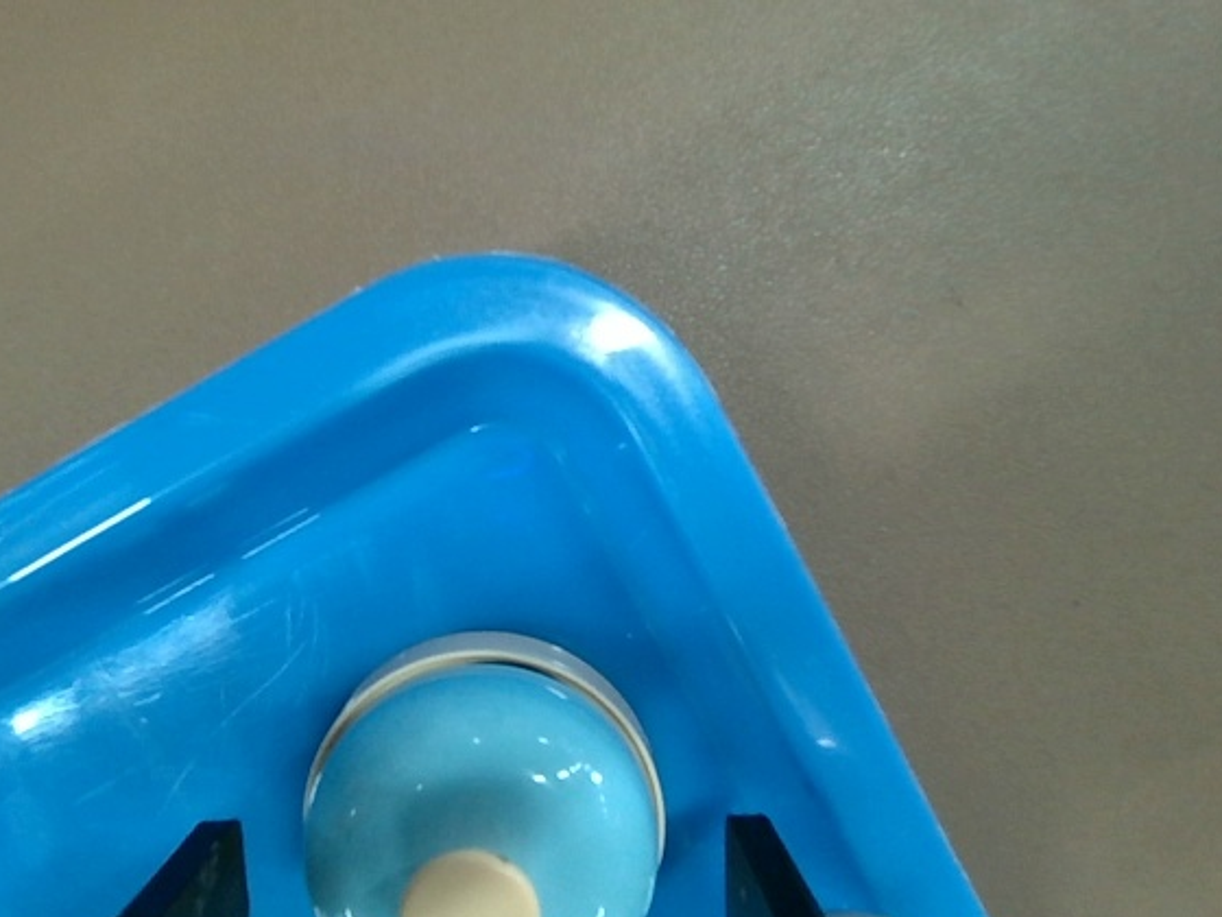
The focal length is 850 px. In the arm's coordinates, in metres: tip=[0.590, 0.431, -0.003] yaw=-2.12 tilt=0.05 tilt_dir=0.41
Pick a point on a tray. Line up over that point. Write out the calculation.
Tray: at (114, 660)
Spot straight below the gripper: (484, 834)
Gap right in the image ≈ -0.068 m
Gap up in the image ≈ 0.036 m
Image right, in the arm's axes = (cos(yaw), sin(yaw)) = (cos(-2.12), sin(-2.12)) = (-0.522, -0.853)
Image up, in the arm's axes = (-sin(yaw), cos(yaw)) = (0.853, -0.522)
Move = gap right × image right + gap up × image up = -0.068 × (-0.522, -0.853) + 0.036 × (0.853, -0.522) = (0.066, 0.039) m
New position = tip + move = (0.590, 0.431) + (0.066, 0.039) = (0.656, 0.470) m
Length of the move = √(0.066² + 0.039²) = 0.077 m
Lined up already (within 0.02 m)? 0.077 ≥ 0.02, so no
